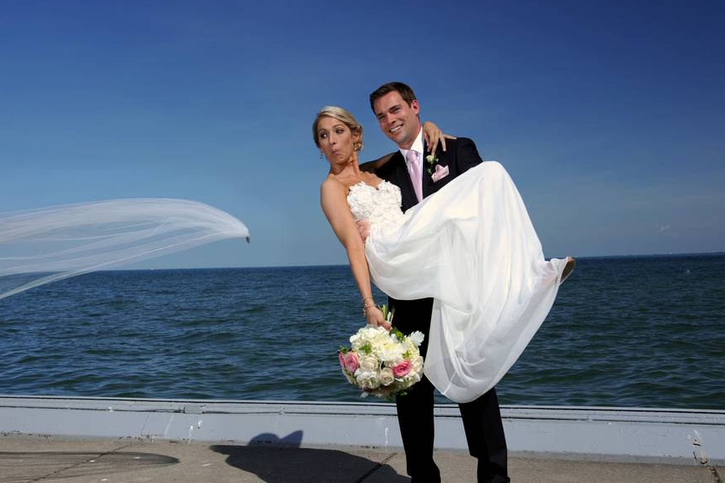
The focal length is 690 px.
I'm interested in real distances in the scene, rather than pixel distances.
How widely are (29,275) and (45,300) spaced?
4430cm

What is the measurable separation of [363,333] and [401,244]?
0.45 m

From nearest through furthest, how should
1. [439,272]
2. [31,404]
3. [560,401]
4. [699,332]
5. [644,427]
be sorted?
[439,272] → [644,427] → [31,404] → [560,401] → [699,332]

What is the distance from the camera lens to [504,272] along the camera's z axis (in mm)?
2963

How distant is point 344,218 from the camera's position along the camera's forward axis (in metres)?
3.26

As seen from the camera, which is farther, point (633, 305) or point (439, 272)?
point (633, 305)

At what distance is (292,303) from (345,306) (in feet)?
17.0

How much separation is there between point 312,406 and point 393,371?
6.11 ft

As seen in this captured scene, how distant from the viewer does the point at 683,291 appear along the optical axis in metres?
40.7

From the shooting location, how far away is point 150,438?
4526mm

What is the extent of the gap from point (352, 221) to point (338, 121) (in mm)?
491

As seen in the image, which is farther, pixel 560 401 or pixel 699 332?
pixel 699 332

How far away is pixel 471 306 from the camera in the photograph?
9.94ft

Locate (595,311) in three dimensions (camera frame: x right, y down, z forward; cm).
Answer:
(911, 273, 2696)

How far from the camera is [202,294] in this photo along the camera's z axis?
5088 centimetres

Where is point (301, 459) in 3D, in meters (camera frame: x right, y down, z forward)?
(-0.36, 1.30, 4.13)

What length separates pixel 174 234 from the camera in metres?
3.96

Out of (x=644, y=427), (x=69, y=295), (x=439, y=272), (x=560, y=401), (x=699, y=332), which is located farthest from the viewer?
(x=69, y=295)

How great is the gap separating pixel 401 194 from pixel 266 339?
52.7 feet

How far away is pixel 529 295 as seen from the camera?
2.89m

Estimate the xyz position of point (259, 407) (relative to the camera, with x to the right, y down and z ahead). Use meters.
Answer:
(-0.70, 1.12, 4.66)

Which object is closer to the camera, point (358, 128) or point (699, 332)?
point (358, 128)

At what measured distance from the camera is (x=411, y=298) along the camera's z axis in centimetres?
314
